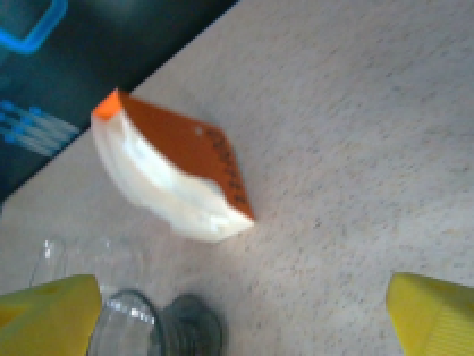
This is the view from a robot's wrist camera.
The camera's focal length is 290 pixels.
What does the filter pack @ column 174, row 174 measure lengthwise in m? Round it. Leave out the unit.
0.18
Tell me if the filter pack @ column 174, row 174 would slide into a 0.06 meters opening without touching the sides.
no
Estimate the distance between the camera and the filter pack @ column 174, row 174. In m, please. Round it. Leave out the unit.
0.24
